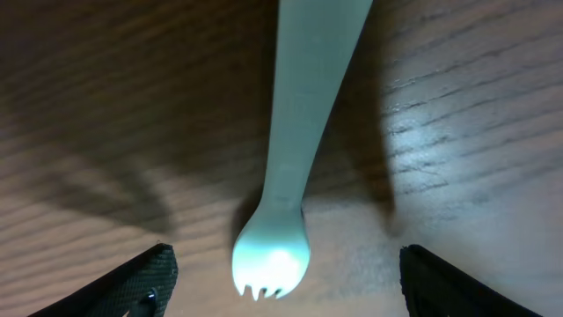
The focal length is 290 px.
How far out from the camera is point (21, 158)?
0.292ft

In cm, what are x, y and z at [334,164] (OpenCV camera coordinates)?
(1.6, 0.2, 9.0)

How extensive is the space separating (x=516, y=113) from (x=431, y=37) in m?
0.036

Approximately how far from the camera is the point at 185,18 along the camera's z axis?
0.221ft

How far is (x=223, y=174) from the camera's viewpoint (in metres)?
0.092

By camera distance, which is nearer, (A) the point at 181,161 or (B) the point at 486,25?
(B) the point at 486,25

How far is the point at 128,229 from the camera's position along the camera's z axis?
106 millimetres

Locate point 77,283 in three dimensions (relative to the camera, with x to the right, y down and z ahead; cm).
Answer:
(-9.0, 5.4, 12.3)

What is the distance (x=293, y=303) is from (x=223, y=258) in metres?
0.043

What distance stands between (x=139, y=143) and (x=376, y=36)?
7.3cm

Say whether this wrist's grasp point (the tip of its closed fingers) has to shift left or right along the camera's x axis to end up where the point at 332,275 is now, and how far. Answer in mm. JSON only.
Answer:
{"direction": "right", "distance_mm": 21}

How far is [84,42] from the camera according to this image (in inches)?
2.77

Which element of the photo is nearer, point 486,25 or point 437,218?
point 486,25

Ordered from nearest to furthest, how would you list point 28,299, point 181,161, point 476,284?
point 476,284
point 181,161
point 28,299

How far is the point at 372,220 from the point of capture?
10.3 centimetres

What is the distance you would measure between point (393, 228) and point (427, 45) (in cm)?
6.4

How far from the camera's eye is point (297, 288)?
125 mm

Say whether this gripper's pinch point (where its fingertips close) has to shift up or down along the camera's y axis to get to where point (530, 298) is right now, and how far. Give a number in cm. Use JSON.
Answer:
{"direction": "down", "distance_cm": 3.0}

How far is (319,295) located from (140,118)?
0.104m

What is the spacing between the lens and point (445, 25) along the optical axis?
0.225 feet

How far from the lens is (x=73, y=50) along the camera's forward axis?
0.071m

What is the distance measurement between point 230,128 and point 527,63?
0.265 ft

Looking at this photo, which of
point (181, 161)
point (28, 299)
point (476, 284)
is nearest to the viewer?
point (476, 284)

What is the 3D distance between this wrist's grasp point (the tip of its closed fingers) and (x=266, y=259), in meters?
0.005

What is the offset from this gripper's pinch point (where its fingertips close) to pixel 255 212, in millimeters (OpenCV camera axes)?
(-8, -16, 0)

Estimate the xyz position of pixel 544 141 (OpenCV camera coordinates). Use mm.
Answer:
(79, -5, 86)
